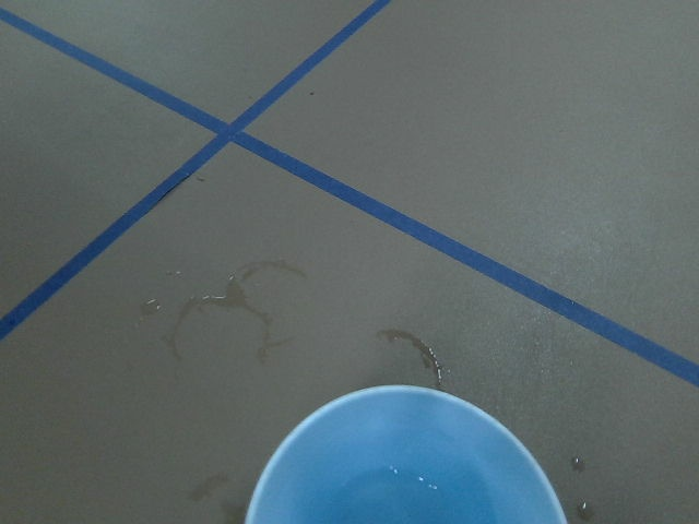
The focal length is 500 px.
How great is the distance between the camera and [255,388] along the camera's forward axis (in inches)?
8.76

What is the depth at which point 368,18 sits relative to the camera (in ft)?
1.21

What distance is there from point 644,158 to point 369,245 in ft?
0.55

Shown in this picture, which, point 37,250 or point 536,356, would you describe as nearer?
point 536,356

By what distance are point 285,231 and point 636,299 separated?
0.18 meters

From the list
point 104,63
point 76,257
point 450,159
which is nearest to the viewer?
point 76,257

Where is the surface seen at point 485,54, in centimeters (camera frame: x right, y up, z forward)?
(9.2, 14.0, 34.2)

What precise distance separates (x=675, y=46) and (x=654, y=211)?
15.2cm

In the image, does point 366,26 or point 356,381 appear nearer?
point 356,381

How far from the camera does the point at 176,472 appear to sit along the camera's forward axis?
0.20 m

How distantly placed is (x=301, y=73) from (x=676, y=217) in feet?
0.79

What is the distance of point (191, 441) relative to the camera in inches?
8.31

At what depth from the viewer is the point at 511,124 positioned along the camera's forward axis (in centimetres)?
30.6

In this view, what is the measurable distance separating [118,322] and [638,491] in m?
0.24

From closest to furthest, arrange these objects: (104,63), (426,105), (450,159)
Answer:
(450,159) < (426,105) < (104,63)

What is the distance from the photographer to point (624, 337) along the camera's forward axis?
23.0 cm

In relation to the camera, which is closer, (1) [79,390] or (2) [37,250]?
(1) [79,390]

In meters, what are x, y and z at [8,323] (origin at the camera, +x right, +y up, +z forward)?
(-0.165, -0.031, 0.242)

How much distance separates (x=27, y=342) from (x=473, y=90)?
28.7 cm

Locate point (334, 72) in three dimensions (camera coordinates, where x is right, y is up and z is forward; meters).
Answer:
(-0.010, 0.125, 0.336)

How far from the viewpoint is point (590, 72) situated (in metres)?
0.33

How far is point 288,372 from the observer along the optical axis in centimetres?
22.6

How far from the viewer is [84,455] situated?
20.9 centimetres
